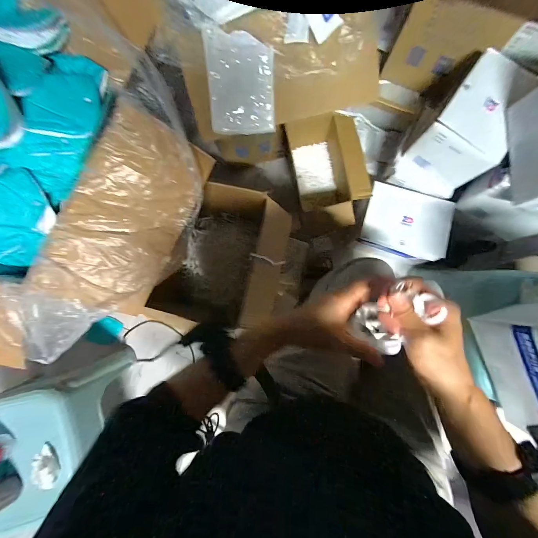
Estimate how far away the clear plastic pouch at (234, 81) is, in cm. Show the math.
Opposite edges: (239, 30), (242, 135)
Actual span ≈ 20.8 cm
Span in pixels = √((242 − 239)² + (135 − 30)²) = 105 px
Focal length ≈ 260 px
Distance = focal length × actual span / span in pixels = 260 × 20.8 / 105 = 51.5 cm
